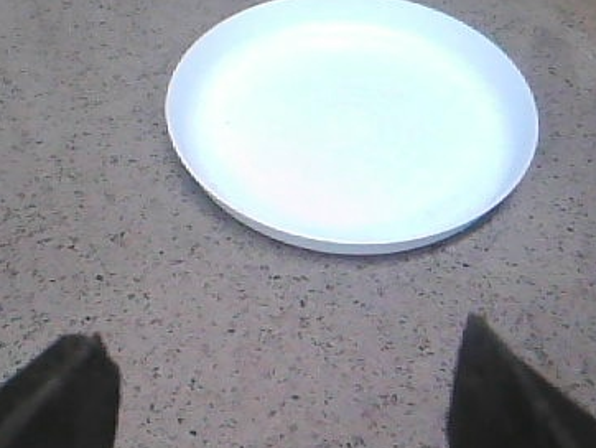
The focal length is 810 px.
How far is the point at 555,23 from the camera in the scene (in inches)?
18.64

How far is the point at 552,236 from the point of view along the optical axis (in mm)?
369

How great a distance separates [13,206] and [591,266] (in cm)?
26.3

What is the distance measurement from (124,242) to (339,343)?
0.354 feet

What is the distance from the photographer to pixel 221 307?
1.117 ft

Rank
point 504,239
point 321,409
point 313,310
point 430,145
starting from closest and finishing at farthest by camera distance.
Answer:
point 321,409 → point 313,310 → point 504,239 → point 430,145

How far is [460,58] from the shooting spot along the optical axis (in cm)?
43.9

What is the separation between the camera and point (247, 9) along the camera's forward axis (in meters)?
0.445

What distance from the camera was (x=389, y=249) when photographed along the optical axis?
34.9 cm

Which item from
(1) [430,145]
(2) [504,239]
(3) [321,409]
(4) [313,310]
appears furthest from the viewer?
(1) [430,145]

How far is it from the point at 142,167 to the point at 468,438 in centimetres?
30.2

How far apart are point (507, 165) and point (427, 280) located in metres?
0.076

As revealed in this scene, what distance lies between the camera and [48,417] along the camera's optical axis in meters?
0.093

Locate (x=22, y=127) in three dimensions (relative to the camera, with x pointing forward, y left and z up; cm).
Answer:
(40.9, 14.0, 4.9)

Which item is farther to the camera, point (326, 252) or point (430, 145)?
point (430, 145)

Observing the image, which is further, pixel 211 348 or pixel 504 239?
pixel 504 239

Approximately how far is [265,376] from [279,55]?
0.648ft

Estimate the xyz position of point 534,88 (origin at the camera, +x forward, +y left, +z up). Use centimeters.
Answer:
(43.6, -12.7, 7.3)

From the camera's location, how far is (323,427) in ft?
1.007

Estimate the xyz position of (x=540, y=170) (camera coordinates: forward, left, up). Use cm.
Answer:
(39.6, -11.8, 2.6)

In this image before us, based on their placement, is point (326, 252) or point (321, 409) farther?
point (326, 252)

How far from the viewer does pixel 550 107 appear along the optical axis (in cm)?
42.5

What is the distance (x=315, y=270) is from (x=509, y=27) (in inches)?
8.36
